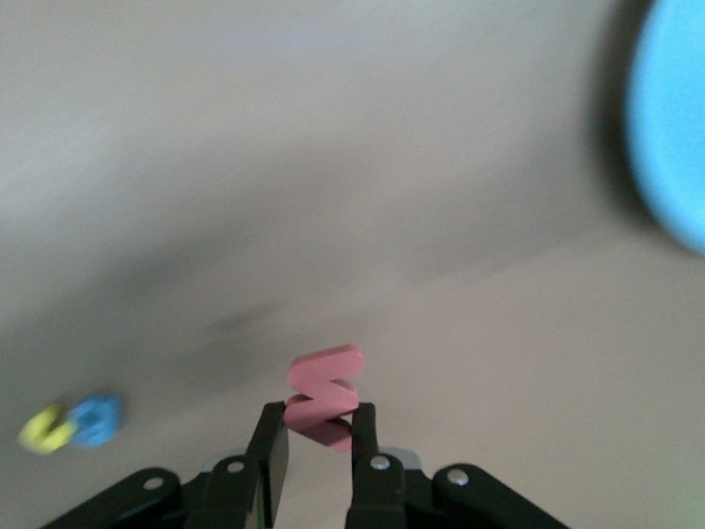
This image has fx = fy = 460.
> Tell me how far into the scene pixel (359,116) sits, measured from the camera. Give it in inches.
About 8.9in.
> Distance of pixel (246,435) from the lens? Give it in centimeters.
Roughly 29.8cm from the viewpoint.
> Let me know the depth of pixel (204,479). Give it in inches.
Maybe 4.8in.
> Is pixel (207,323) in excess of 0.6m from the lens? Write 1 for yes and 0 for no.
0
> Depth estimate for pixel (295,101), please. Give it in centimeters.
Around 22.2cm.
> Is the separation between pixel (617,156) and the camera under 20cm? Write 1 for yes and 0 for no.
0
